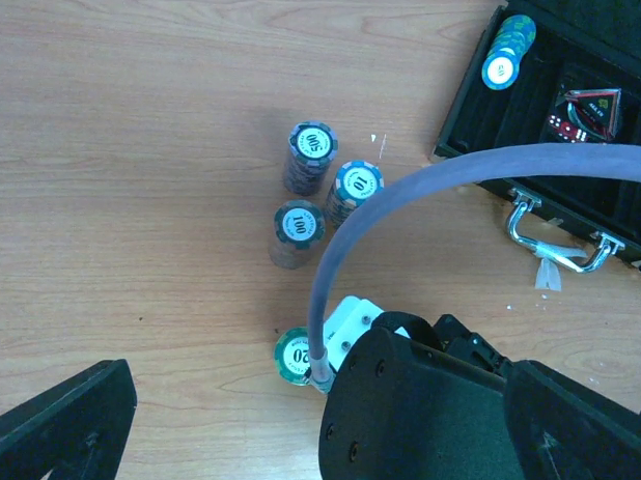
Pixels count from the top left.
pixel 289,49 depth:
430 millimeters
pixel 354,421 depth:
135 millimeters
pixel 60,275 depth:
335 millimeters
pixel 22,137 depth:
359 millimeters
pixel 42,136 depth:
363 millimeters
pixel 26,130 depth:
362 millimeters
